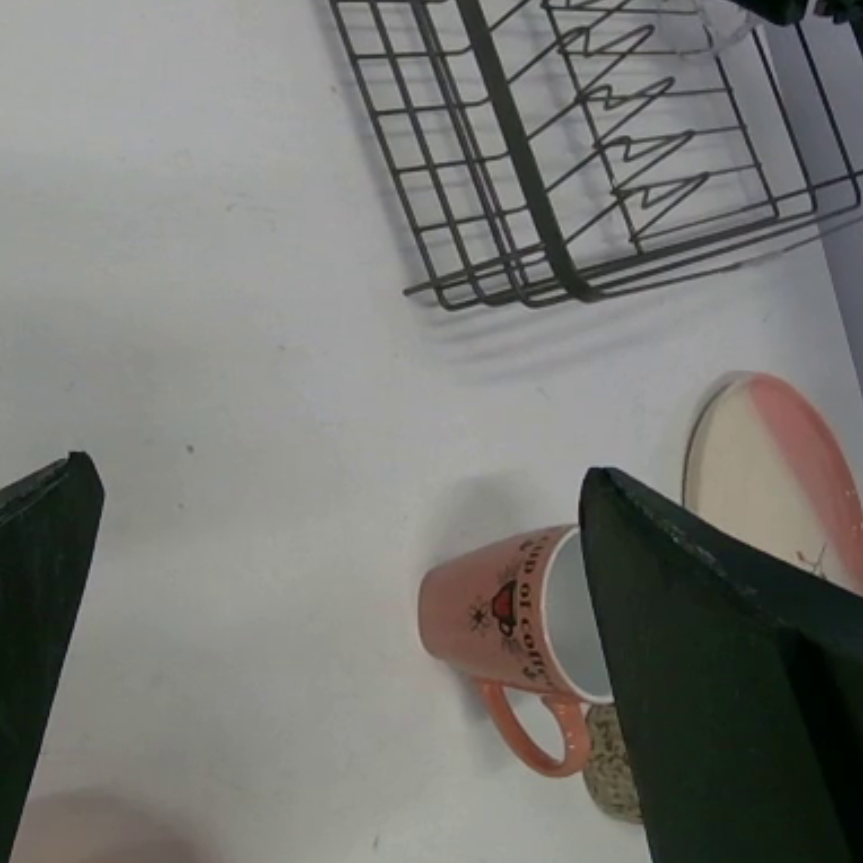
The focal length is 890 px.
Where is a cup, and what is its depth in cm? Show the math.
Position in the image: (507, 617)
Endpoints: (492, 546), (538, 772)
Apparent span = √((538 - 492)² + (772 - 546)²) = 231 px
Actual span ≈ 9.6 cm
Distance = focal length × actual span / apparent span = 890 × 9.6 / 231 = 37.0 cm
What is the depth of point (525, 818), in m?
0.412
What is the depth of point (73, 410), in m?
0.328
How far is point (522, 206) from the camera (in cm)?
50.1
